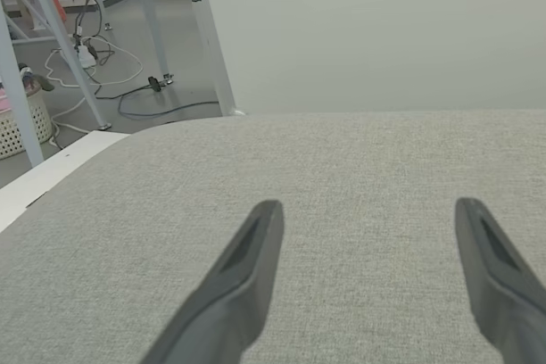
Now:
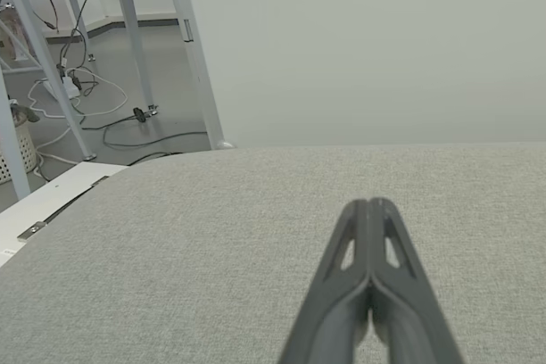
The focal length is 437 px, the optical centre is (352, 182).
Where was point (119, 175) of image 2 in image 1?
[120, 143]
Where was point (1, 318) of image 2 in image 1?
out of view
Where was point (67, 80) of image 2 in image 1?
[83, 49]
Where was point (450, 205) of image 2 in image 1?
[480, 178]
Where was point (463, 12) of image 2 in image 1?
out of view
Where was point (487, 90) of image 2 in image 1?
[519, 53]
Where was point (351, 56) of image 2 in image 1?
[371, 16]
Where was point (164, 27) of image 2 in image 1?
out of view
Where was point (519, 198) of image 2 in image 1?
out of view
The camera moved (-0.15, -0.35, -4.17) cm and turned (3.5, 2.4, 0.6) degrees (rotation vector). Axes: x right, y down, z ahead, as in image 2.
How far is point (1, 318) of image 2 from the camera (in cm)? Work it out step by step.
Same point in image 1: out of view, so can't triangulate
Depth ~ 30.2 cm
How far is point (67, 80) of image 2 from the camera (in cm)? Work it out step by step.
Same point in image 1: (83, 49)
Lens distortion: small
Corrected for the turn = (83, 49) rotated by (-3.5, -2.4, -0.6) degrees = (61, 77)
Disparity in x = 61 - 67 = -6 px, too small to triangulate
Depth ~ 184.4 cm
